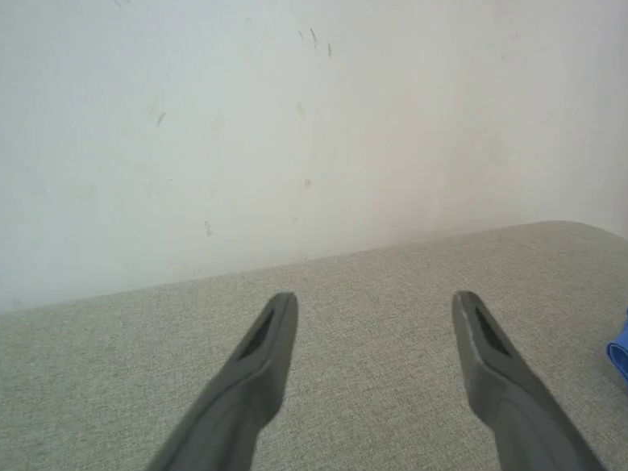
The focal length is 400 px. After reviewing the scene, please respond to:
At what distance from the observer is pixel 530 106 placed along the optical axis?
1.865 feet

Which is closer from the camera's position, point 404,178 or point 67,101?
point 67,101

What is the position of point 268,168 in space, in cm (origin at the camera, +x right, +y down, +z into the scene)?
(-5.3, -7.9, 49.4)

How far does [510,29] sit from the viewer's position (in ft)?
1.652

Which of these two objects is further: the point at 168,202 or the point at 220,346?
the point at 168,202

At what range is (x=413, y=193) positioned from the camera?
0.576m

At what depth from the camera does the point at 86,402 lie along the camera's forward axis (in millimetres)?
260

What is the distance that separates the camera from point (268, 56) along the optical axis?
439 mm

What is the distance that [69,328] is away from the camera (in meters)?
0.335

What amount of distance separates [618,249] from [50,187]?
64.1 centimetres

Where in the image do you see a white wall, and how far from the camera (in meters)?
(279, 86), 0.456 meters

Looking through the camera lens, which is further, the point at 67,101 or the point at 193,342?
the point at 67,101

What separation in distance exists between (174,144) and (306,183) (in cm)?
15.3

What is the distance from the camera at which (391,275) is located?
0.390 metres

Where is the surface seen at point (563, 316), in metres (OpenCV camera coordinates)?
(0.215, 0.071, 0.313)

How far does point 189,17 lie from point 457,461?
43.2cm

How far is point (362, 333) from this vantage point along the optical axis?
30.6cm

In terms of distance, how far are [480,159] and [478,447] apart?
1.556 feet
